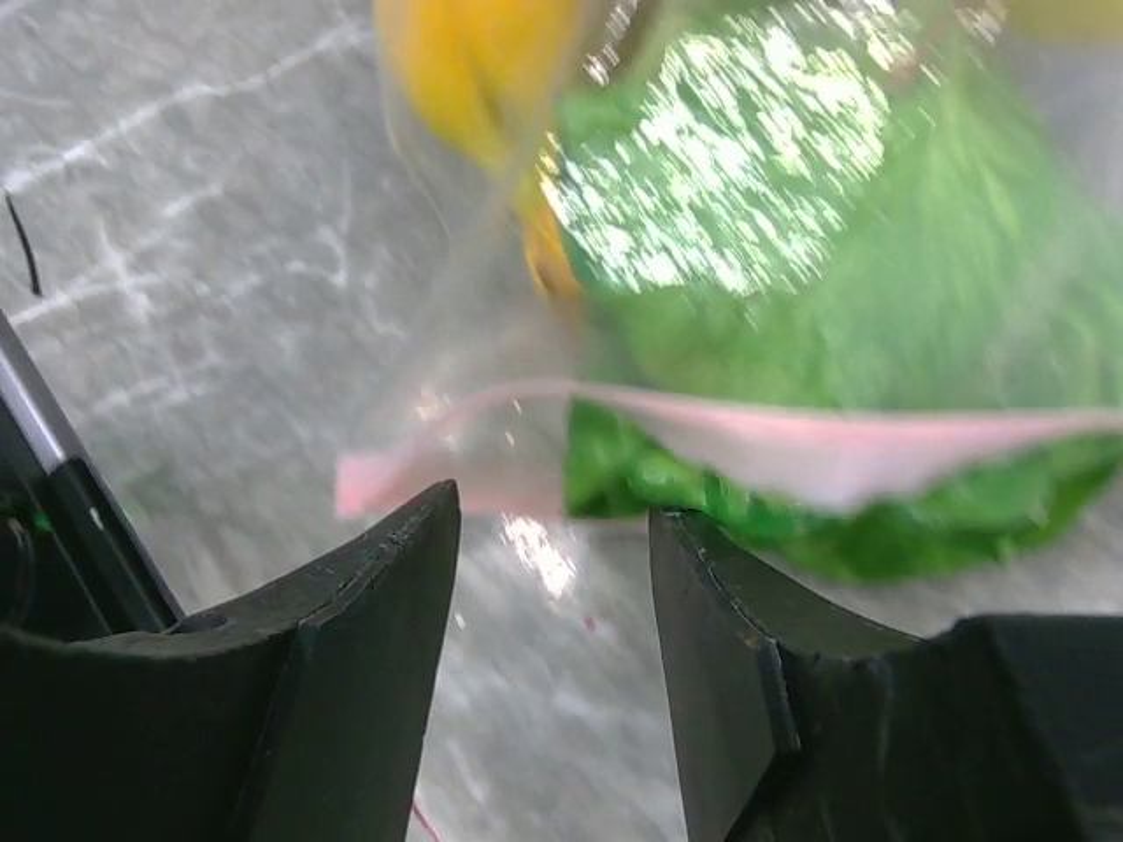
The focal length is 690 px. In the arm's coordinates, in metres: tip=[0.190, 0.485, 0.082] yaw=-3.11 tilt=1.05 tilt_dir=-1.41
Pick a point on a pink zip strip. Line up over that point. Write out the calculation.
Pink zip strip: at (843, 448)
Where the gripper would land: (609, 509)
Error right in the picture ≈ 0.057 m
Error up in the picture ≈ 0.008 m
Picture right, in the arm's axes = (cos(yaw), sin(yaw)) = (cos(-3.11), sin(-3.11)) = (-1.000, -0.032)
Picture up, in the arm's axes = (-sin(yaw), cos(yaw)) = (0.032, -1.000)
Move = error right × picture right + error up × picture up = 0.057 × (-1.000, -0.032) + 0.008 × (0.032, -1.000) = (-0.057, -0.010) m
Target = tip + move = (0.190, 0.485) + (-0.057, -0.010) = (0.133, 0.475) m
Distance to move = √((-0.057)² + (-0.010)²) = 0.058 m
Lined up already (within 0.02 m)? 0.058 ≥ 0.02, so no
